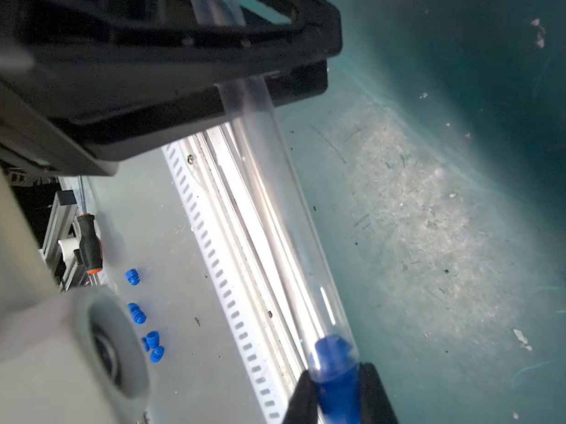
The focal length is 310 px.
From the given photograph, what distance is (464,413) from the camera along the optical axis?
171mm

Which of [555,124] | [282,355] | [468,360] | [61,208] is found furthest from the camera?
[61,208]

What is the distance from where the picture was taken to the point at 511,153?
137 mm

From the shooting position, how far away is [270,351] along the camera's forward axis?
30.2 cm

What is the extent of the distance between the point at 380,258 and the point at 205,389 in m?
0.32

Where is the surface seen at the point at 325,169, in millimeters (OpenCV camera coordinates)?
(33, -30, 226)

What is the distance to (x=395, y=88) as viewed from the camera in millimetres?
178

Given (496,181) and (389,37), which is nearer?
(496,181)

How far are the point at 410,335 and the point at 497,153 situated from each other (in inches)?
4.59

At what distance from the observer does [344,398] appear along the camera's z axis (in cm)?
8.0

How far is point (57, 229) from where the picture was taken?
71.7 centimetres

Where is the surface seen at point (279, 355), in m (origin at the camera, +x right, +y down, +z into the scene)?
(-0.001, 0.124, 0.292)

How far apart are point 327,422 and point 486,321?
4.99 inches

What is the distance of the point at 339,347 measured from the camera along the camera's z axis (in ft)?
0.28

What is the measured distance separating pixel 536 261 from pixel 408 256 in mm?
67

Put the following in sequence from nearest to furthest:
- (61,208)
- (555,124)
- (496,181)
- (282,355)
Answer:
(555,124) → (496,181) → (282,355) → (61,208)

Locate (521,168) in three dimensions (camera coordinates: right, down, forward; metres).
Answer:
(0.117, -0.020, 0.135)

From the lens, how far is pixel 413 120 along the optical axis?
6.78 inches

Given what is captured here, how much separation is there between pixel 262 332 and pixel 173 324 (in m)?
0.19

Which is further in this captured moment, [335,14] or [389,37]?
[389,37]

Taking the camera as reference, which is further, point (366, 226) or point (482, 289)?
point (366, 226)

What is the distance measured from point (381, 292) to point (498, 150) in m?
0.11

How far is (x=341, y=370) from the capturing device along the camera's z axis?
0.08 metres
